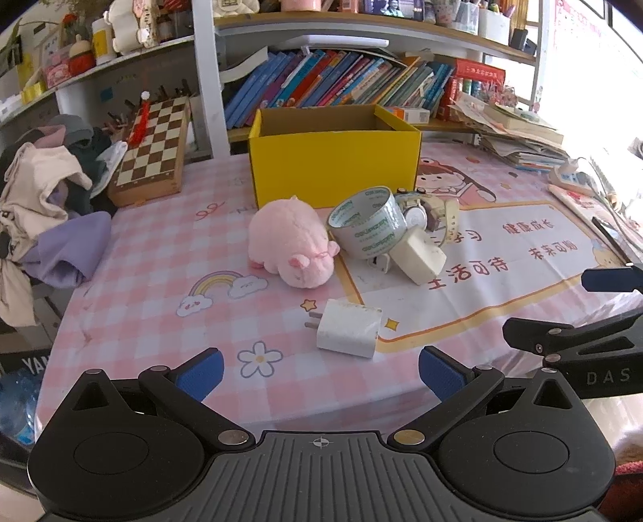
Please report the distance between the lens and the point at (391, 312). 29.3 cm
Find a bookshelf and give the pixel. (342, 86)
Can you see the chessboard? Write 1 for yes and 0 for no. 1
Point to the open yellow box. (334, 165)
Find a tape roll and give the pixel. (368, 221)
